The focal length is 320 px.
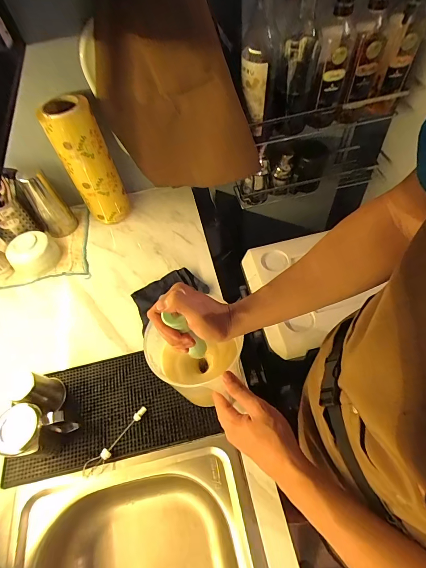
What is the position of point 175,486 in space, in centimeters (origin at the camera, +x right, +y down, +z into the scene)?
(-7.3, 39.6, 61.8)

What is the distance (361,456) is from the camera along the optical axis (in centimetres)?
29.0

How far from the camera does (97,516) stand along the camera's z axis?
1.942ft

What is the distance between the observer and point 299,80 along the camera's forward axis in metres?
0.66

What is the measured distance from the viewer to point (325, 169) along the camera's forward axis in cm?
85.7

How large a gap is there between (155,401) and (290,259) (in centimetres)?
47.4

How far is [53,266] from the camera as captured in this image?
32.02 inches

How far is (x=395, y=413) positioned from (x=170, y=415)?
18.03 inches

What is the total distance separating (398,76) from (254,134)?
0.33 m

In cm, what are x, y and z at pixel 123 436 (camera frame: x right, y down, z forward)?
(-16.7, 28.4, 58.7)

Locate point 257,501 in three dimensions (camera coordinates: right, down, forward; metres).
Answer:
(0.075, 0.368, 0.533)

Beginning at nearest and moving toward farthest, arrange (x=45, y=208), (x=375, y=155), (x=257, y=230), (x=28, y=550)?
(x=28, y=550)
(x=45, y=208)
(x=375, y=155)
(x=257, y=230)

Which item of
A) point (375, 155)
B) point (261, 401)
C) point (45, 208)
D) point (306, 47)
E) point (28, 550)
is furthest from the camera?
point (375, 155)

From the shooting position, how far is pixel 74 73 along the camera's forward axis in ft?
2.82

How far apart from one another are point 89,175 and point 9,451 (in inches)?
23.11

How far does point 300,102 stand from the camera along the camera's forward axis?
2.282 ft

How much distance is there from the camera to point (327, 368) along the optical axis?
36.4cm

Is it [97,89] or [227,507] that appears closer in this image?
[227,507]

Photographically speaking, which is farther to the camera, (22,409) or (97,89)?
(97,89)

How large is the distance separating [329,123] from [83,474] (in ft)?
2.94

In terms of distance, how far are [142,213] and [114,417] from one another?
550 millimetres

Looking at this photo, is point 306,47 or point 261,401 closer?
point 261,401

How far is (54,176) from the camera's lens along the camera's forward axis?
92.8cm
